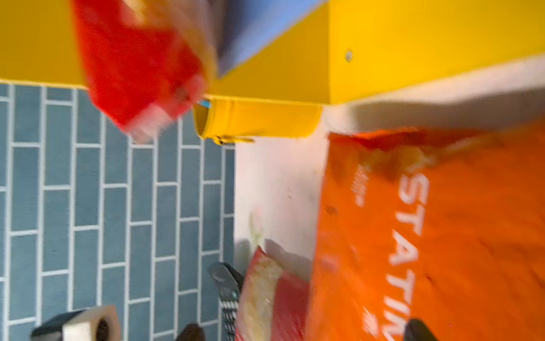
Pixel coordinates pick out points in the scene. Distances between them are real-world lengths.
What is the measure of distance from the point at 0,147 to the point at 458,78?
620mm

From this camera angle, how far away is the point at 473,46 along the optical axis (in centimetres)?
18.7

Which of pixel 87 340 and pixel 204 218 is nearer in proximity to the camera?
pixel 87 340

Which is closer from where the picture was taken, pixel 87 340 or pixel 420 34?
pixel 420 34

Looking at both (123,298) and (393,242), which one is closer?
(393,242)

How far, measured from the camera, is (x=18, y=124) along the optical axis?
1.821 ft

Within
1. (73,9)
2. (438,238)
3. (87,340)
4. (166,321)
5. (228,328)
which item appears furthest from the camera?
(166,321)

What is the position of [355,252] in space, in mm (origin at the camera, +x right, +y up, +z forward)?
(50, -44, 209)

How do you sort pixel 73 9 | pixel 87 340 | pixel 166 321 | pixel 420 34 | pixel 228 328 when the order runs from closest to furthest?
pixel 73 9
pixel 420 34
pixel 87 340
pixel 228 328
pixel 166 321

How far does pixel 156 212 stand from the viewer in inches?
25.54

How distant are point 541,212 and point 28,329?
69.3 cm

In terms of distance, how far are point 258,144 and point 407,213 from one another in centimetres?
36.5

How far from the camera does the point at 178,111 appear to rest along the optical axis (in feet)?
0.409

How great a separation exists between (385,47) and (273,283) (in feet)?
0.847

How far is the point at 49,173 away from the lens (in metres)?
0.578

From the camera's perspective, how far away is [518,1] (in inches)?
6.40

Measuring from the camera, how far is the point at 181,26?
122mm

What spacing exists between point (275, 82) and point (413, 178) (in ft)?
0.515

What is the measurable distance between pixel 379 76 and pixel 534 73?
107mm

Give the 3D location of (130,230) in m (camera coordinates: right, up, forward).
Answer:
(-0.240, -0.094, 0.634)

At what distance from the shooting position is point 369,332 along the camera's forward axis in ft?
0.619

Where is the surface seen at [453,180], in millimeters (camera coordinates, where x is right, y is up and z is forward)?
(86, -4, 162)

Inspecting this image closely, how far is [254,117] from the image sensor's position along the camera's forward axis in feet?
1.072
